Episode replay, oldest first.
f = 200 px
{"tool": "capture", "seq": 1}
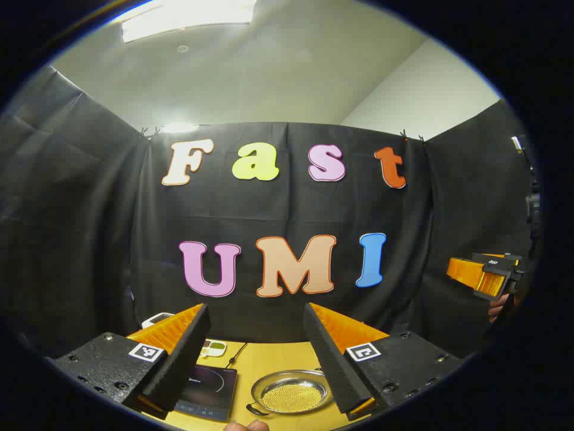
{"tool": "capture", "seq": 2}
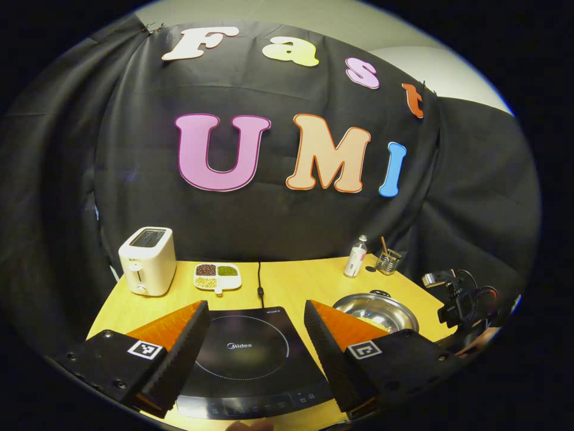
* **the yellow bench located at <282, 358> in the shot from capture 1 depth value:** 0.611 m
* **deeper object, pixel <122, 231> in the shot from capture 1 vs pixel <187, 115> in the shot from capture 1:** pixel <187, 115> in the shot from capture 1
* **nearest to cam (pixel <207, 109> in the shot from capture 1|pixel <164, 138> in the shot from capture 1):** pixel <164, 138> in the shot from capture 1
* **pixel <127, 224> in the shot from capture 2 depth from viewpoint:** 0.521 m
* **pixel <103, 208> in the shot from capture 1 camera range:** 0.591 m
